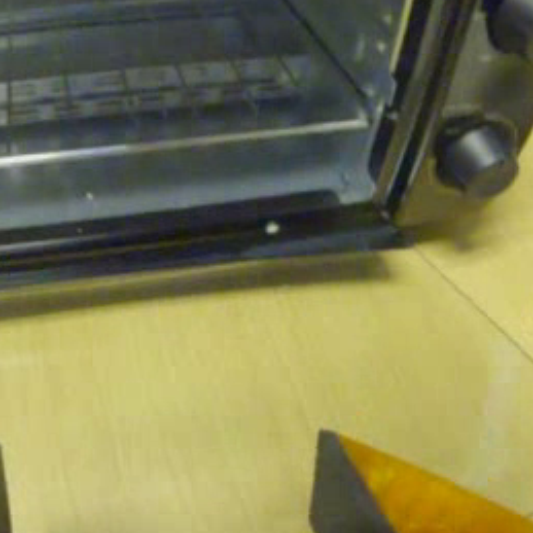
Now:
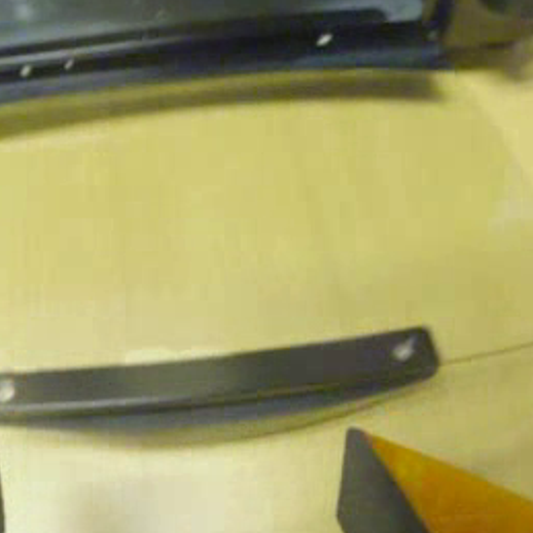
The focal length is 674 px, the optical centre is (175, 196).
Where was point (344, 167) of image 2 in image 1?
[296, 363]
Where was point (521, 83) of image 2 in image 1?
[471, 252]
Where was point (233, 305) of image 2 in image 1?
[192, 527]
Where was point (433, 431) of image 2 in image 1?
out of view
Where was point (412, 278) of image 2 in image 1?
hidden
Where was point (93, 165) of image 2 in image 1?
[21, 368]
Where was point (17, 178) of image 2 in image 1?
out of view
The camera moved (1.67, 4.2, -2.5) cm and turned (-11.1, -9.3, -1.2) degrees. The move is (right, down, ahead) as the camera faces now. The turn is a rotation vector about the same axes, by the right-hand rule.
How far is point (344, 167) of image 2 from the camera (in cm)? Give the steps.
Same point in image 1: (296, 363)
Lens distortion: too large to triangulate
Estimated depth: about 28.2 cm
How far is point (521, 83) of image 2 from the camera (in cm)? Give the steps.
Same point in image 1: (471, 252)
Lens distortion: too large to triangulate
Estimated depth: about 30.5 cm
